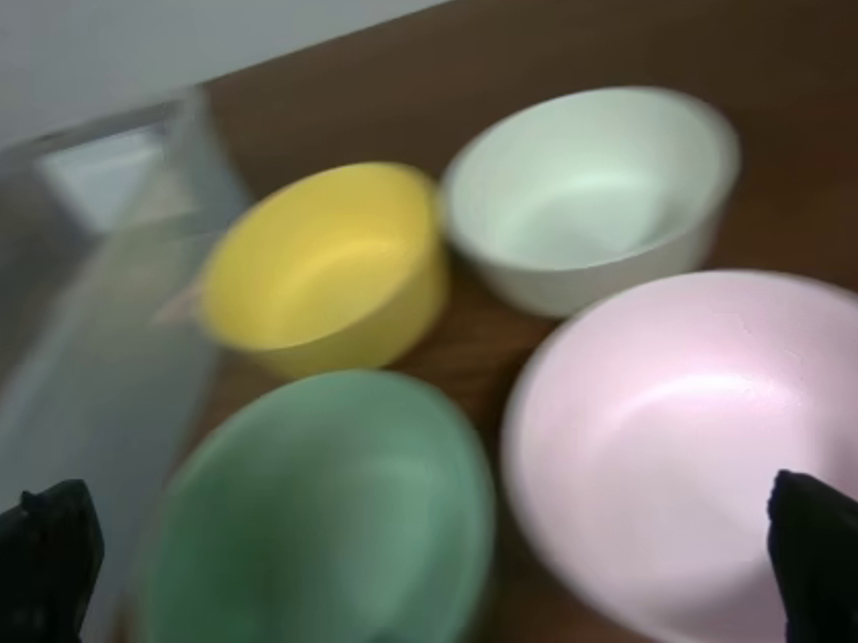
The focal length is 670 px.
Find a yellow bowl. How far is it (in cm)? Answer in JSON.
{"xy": [326, 267], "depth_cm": 36.8}
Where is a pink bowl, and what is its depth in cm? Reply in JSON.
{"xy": [725, 377], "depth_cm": 23.6}
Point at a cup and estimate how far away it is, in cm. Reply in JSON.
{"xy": [584, 189], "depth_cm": 34.0}
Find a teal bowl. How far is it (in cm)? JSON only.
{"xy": [326, 539], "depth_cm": 25.6}
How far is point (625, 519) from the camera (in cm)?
22.1
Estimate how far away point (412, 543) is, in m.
0.242
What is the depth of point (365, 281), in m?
0.352
